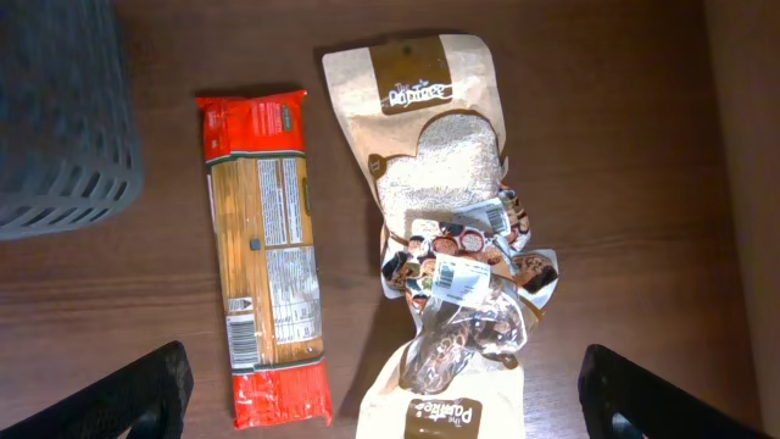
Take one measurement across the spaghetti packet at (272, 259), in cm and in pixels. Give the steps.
True size ≈ 8.0 cm
Edges: (220, 263), (313, 256)
Size in pixels = √((313 - 220)² + (263 - 256)²) = 93 px
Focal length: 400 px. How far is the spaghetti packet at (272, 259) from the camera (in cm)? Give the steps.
Distance = focal length · true size / size in pixels = 400 · 8.0 / 93 = 34.4 cm
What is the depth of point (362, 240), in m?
0.38
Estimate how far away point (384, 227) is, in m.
0.36
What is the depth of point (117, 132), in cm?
30.3
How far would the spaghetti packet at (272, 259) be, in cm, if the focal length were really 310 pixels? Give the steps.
Distance = focal length · true size / size in pixels = 310 · 8.0 / 93 = 26.7 cm
